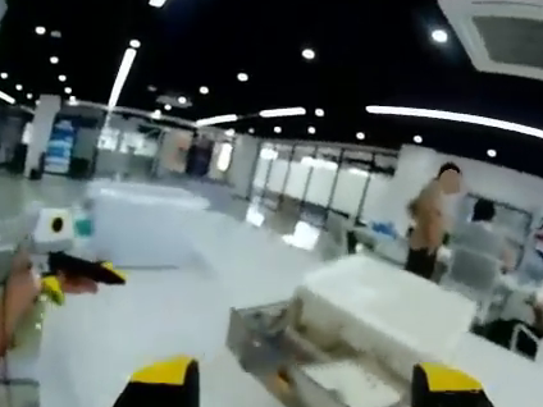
Operator: how far behind the spot at pixel 497,311, depth-wise, is the spot at pixel 264,199?
Robot: 4.14 metres
Operator: how far behind the spot at pixel 510,301, depth-wise, is the spot at pixel 295,150?
Robot: 3.99 metres
Operator: how far behind the spot at pixel 348,344, depth-wise, is the spot at pixel 480,312?
Robot: 1.19 metres
